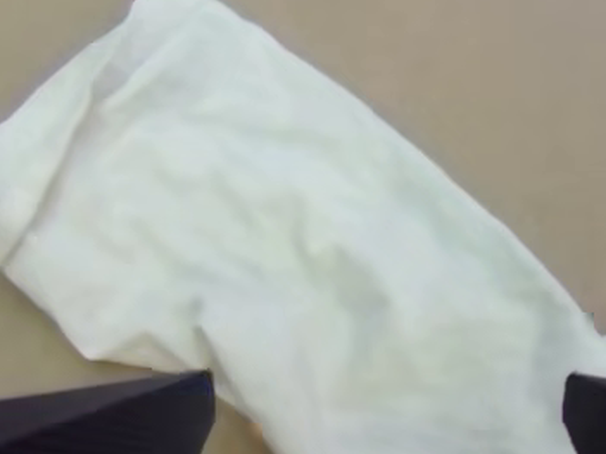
the depth at the spot at pixel <132, 366>? In m, please. Round it. Answer in JSON. Answer: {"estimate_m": 0.25}
what is distance of the spot at pixel <599, 50> to the camera
In m, please. Round it. Answer in JSON. Answer: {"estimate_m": 0.40}
So how far away from us is the spot at pixel <477, 204> in this picture? In m, please. Round it. Answer in JSON. Answer: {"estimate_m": 0.31}
Is the spot at pixel <285, 377> or is the spot at pixel <221, 64> the farther one from the camera? Answer in JSON. Answer: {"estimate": "spot at pixel <221, 64>"}
Guess how far the spot at pixel <145, 330> is from the lens. In m, please. Round it. Answer in JSON. Answer: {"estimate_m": 0.26}
Find the real distance, not the image one, between the spot at pixel <145, 330> and the spot at pixel <477, 204>. In m, please. Round it. Answer in JSON. Answer: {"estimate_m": 0.18}
